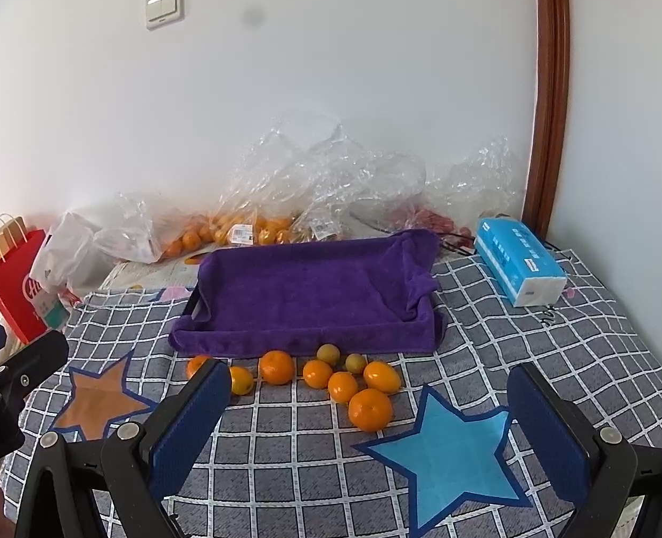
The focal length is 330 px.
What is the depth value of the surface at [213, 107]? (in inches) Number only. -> 22.8
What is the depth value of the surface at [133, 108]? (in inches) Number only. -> 22.2
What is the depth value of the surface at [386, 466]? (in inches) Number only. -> 10.1
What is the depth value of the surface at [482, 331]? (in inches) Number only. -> 14.9
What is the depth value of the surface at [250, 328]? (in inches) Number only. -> 17.0
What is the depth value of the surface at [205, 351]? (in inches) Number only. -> 15.4
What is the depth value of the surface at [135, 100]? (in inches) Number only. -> 21.9
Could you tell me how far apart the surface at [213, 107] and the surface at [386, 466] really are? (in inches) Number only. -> 26.2
